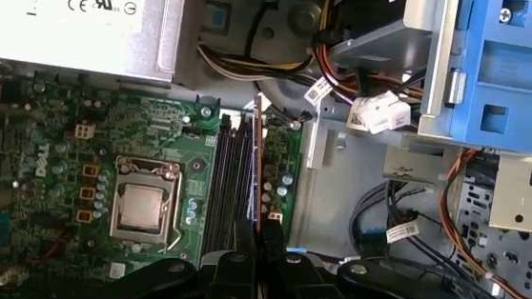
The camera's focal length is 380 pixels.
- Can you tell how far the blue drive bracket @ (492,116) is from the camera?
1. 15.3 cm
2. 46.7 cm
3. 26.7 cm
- 1
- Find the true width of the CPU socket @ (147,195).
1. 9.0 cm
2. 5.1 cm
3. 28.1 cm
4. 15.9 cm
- 2
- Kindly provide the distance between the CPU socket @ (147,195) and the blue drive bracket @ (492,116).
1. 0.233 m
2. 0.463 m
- 1
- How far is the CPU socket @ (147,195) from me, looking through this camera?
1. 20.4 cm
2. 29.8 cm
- 2
